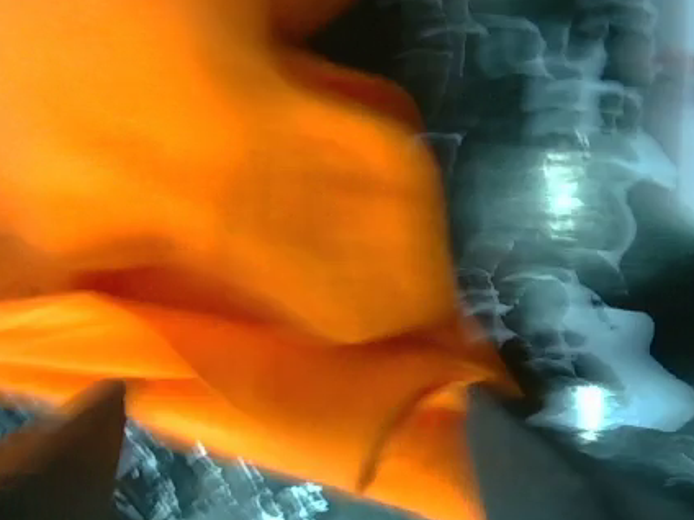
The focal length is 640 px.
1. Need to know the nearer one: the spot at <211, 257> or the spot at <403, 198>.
The spot at <403, 198>
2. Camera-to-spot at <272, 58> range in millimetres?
Roughly 115 millimetres
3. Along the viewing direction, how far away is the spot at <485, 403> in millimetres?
Roughly 135 millimetres
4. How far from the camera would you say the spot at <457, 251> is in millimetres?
Roughly 129 millimetres
